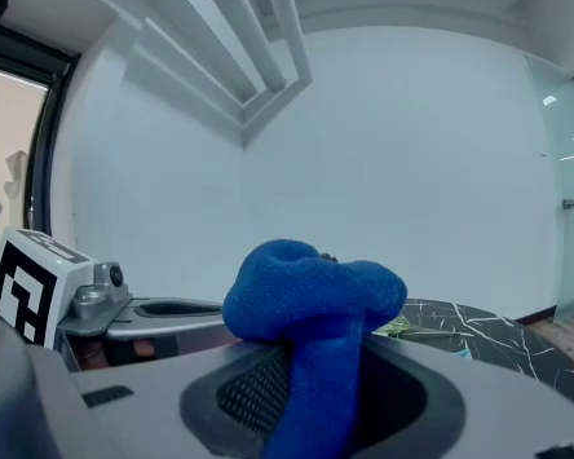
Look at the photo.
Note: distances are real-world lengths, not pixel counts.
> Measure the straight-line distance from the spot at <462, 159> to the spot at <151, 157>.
160.7 centimetres
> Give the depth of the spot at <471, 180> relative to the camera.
84.5 centimetres
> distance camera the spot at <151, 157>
72.2 centimetres
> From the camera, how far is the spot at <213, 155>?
108.7 centimetres
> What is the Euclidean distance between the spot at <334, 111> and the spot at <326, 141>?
21.4 centimetres
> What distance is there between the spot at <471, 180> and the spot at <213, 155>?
153.8 centimetres
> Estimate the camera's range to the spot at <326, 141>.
115.9 centimetres
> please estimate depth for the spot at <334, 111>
113.5 centimetres
